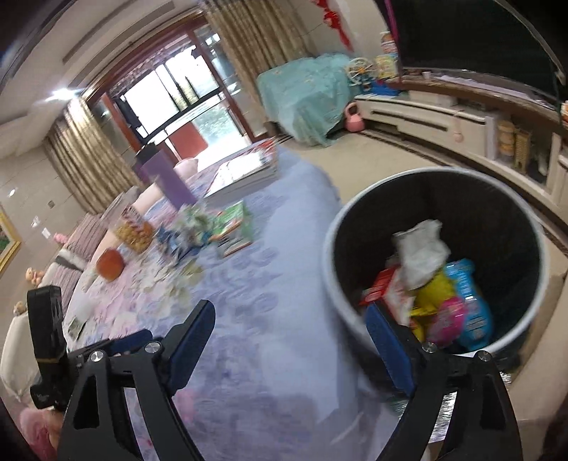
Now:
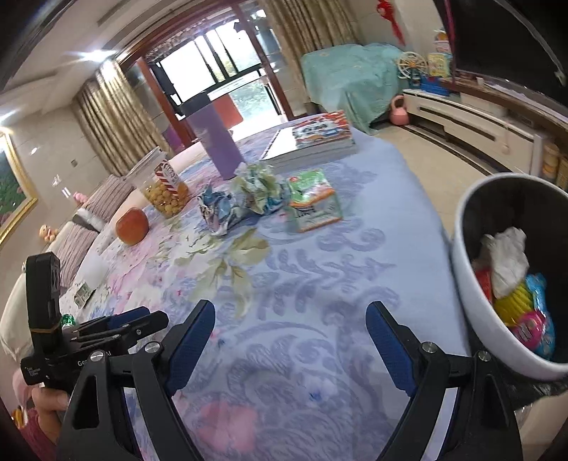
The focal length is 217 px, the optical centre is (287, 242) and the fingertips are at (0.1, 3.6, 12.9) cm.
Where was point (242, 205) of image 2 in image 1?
[186, 239]
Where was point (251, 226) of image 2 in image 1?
[194, 256]
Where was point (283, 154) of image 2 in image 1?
[221, 189]
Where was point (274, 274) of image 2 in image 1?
[204, 291]
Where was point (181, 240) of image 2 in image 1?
[148, 272]
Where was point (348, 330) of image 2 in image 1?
[248, 326]
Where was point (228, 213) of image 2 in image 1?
[176, 248]
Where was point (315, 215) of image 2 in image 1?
[231, 242]
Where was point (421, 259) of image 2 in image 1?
[300, 267]
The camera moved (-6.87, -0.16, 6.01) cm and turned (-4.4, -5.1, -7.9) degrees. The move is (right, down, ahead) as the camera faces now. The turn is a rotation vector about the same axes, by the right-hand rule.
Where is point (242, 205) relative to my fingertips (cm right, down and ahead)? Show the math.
Match in image 1: (186, 239)
Lens distortion: too large to triangulate
Estimated depth ≈ 25.4 cm
Right of the camera ≈ -5.4 cm
Down from the camera ≈ -4.5 cm
Offset = (right, down, depth) − fingertips = (-5.4, -4.5, 25.4) − (0.1, 3.6, 12.9) = (-5.5, -8.1, 12.5) cm
Between the fingers? no
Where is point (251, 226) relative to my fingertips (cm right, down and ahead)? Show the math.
Match in image 1: (194, 256)
Lens distortion: too large to triangulate
Estimated depth ≈ 25.3 cm
Right of the camera = (x − centre x) × depth ÷ focal length = (251 − 287) × 25.3 ÷ 217 = -4.2 cm
Down from the camera = (y − centre y) × depth ÷ focal length = (226 − 242) × 25.3 ÷ 217 = -1.9 cm
Offset = (right, down, depth) − fingertips = (-4.2, -1.9, 25.3) − (0.1, 3.6, 12.9) = (-4.3, -5.5, 12.4) cm
Between the fingers? no
